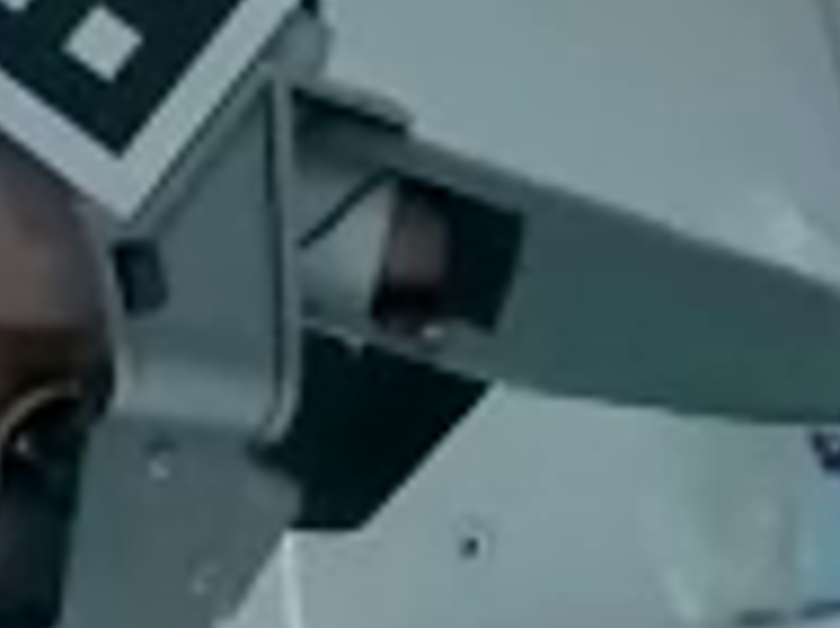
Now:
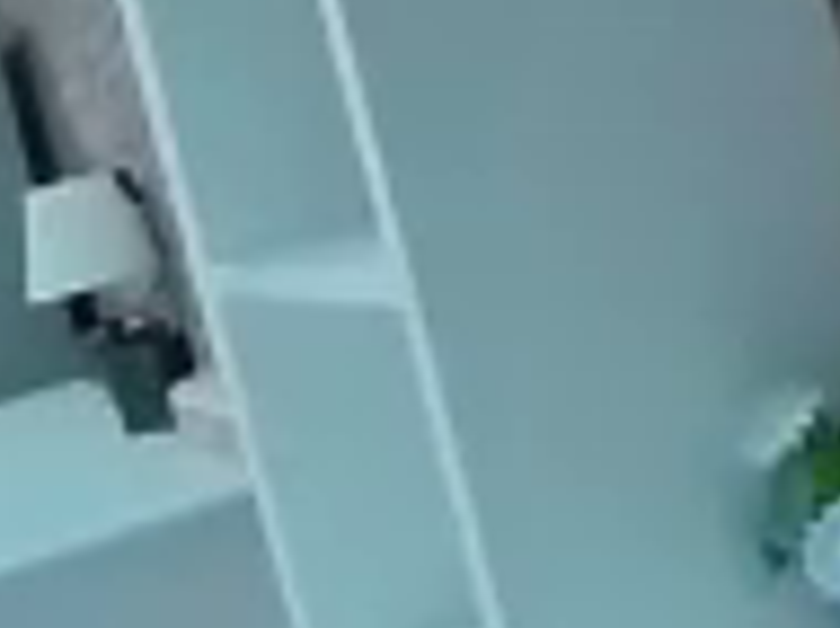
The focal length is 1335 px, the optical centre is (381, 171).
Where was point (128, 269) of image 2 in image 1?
out of view
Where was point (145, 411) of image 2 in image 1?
out of view
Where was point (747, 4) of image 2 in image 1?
out of view
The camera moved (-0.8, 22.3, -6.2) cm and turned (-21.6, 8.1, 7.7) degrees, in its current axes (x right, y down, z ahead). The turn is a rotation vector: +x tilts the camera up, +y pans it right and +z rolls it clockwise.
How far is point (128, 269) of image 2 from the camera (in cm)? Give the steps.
Match in image 1: out of view, so can't triangulate
Depth by eye ≈ 205.1 cm
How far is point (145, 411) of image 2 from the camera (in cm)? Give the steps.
Match in image 1: out of view, so can't triangulate
Depth by eye ≈ 183.4 cm
